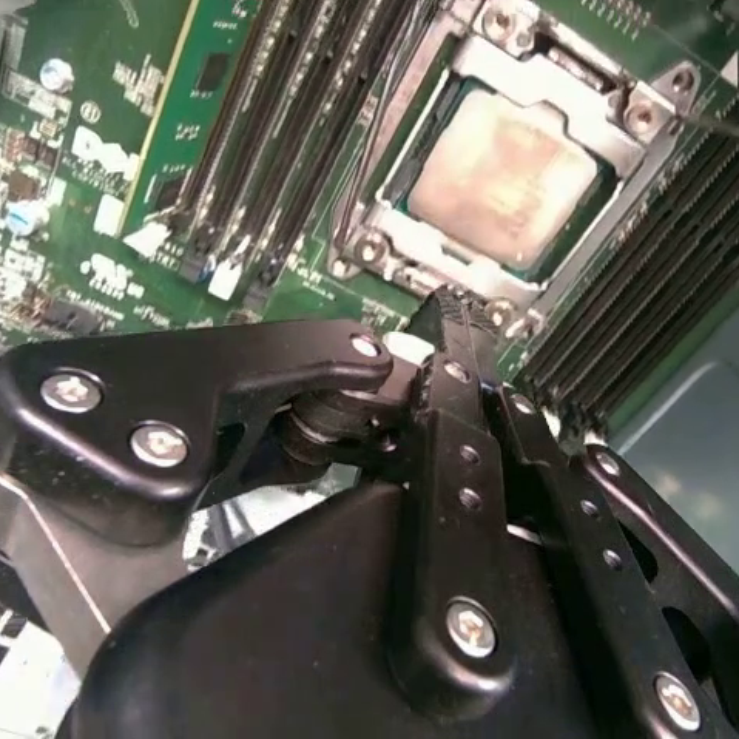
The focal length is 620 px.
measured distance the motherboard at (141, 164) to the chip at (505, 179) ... 0.094m
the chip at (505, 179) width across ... 0.043m
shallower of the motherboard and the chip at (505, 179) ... The motherboard
